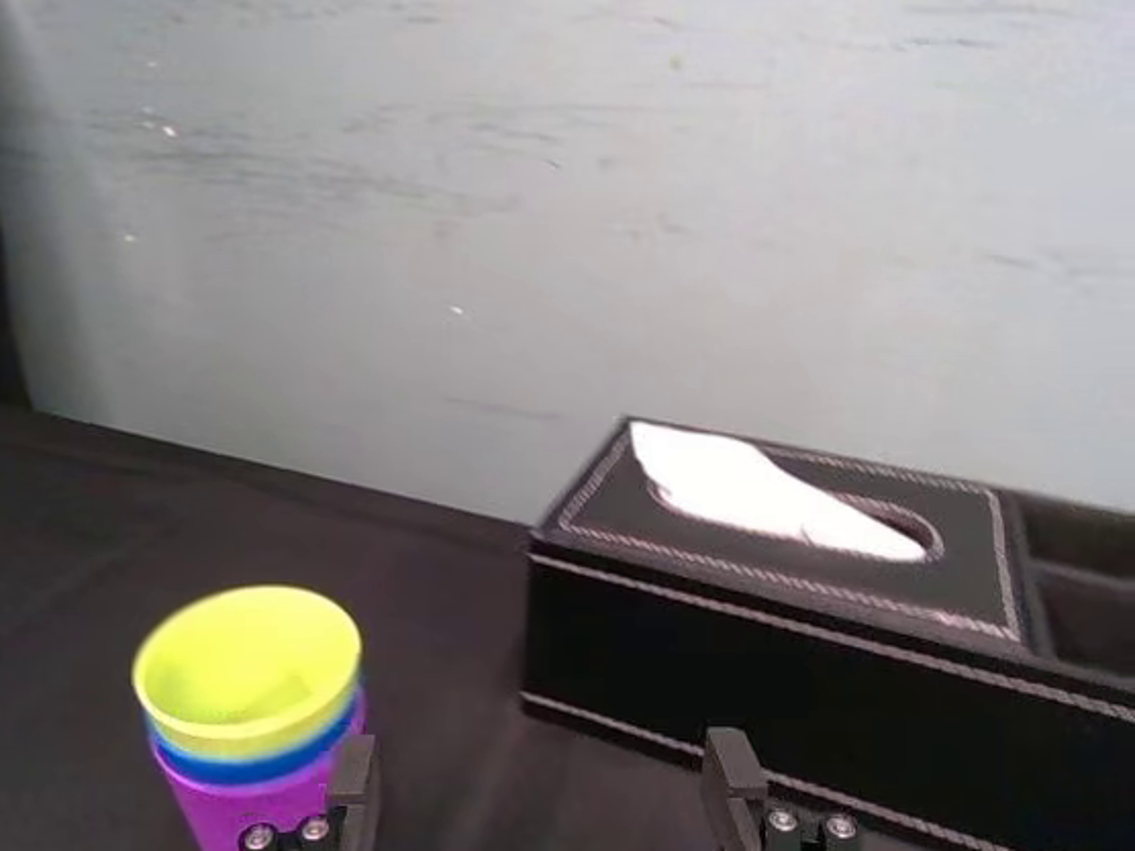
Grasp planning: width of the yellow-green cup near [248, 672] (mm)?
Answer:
It measures about 63 millimeters.
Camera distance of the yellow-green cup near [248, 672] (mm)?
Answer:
The yellow-green cup near [248, 672] sits about 265 millimeters away.
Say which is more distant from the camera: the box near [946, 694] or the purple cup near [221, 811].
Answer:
Probably the box.
